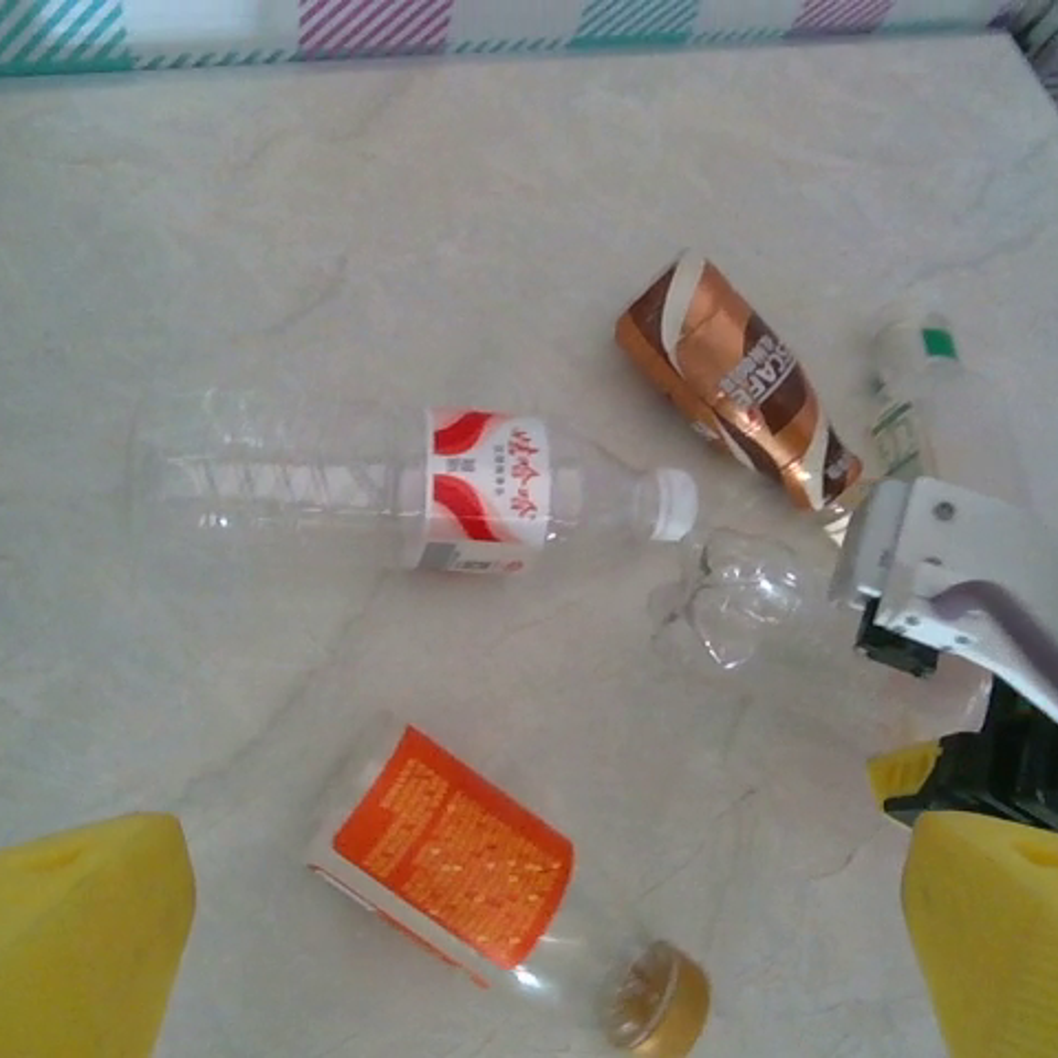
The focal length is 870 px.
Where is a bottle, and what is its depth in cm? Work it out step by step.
Pixel: (417, 836)
Endpoints: (468, 972), (563, 837)
Size in the image = √((563 - 468)² + (972 - 837)²) = 165 px
True size ≈ 5.2 cm
Distance = focal length · true size / size in the image = 870 · 5.2 / 165 = 27.4 cm
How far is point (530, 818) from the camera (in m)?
0.299
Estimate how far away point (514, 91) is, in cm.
49.7
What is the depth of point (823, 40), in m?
0.615
